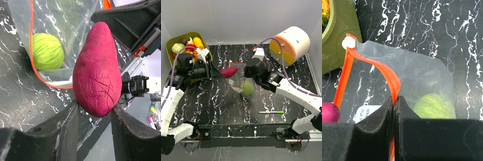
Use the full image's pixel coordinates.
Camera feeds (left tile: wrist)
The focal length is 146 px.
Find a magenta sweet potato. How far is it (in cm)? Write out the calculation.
Pixel: (97, 72)
Edges: (72, 74), (119, 66)
Size in the image = sqrt((119 - 72)^2 + (74 - 66)^2) = 48 px
Real size: about 4.2 cm
Distance from the camera = focal length * real size / size in the image = 146 * 4.2 / 48 = 12.8 cm
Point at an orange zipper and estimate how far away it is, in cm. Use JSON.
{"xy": [32, 50], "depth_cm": 33.3}
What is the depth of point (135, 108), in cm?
77.4
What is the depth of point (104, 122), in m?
0.585
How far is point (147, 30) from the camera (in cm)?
19.6
